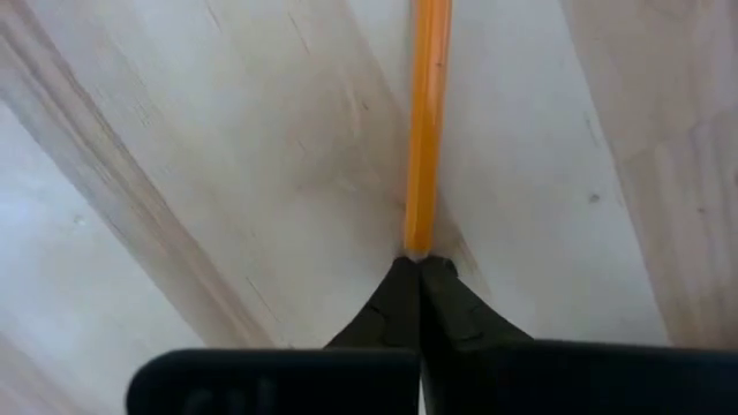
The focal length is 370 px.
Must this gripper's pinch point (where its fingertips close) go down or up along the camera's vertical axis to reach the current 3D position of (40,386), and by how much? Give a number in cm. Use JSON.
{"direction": "down", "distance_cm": 3.2}

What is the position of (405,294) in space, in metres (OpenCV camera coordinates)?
(0.007, 0.018, 0.078)

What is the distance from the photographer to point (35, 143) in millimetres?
86

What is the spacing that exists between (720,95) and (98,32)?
0.15m

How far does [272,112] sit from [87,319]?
3.04 inches

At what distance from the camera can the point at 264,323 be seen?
10.5 cm

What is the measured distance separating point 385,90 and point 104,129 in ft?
0.22

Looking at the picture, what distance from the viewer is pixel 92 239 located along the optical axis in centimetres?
9.4

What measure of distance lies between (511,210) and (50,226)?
11.9 cm

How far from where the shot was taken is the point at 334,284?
0.336 feet

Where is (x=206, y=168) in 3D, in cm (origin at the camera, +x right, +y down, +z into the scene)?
(-4.0, -1.0, 9.1)

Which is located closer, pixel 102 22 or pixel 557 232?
pixel 102 22

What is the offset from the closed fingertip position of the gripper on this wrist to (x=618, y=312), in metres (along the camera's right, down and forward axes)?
(0.065, 0.013, 0.003)

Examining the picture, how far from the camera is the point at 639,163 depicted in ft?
0.32

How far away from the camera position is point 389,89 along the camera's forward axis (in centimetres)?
8.8

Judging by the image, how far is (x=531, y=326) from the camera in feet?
0.36

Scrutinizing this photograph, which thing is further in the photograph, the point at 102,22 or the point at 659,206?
the point at 659,206

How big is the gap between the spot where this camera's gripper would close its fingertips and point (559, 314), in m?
0.05

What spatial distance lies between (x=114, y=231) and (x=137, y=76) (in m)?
0.04

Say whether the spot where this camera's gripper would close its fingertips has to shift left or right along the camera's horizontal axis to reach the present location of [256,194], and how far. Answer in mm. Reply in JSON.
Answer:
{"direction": "left", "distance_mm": 39}

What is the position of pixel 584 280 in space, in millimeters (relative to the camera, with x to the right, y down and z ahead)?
(62, 21, 108)

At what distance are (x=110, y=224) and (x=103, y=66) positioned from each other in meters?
0.04

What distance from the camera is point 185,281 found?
99mm

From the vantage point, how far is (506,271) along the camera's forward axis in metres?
0.10
